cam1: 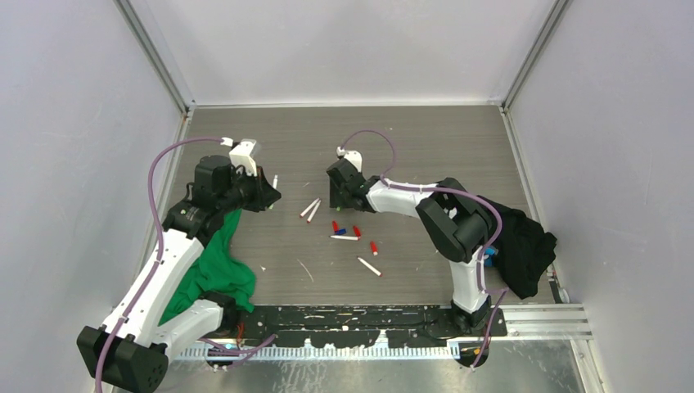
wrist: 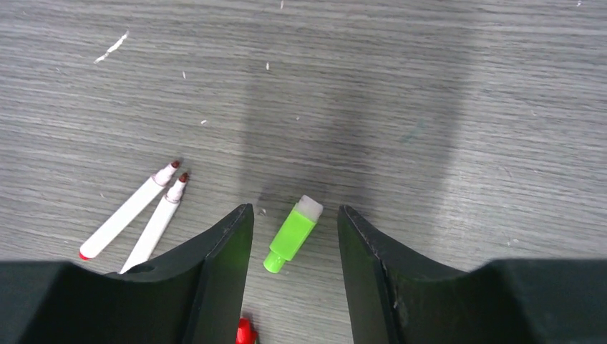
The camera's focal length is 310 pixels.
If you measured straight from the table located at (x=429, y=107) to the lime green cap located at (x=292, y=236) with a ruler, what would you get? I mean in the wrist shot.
I'd say 8.4 cm.
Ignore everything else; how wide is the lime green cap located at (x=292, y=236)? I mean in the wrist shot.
About 1.3 cm across.
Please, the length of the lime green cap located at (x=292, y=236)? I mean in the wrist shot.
That's around 4.2 cm.
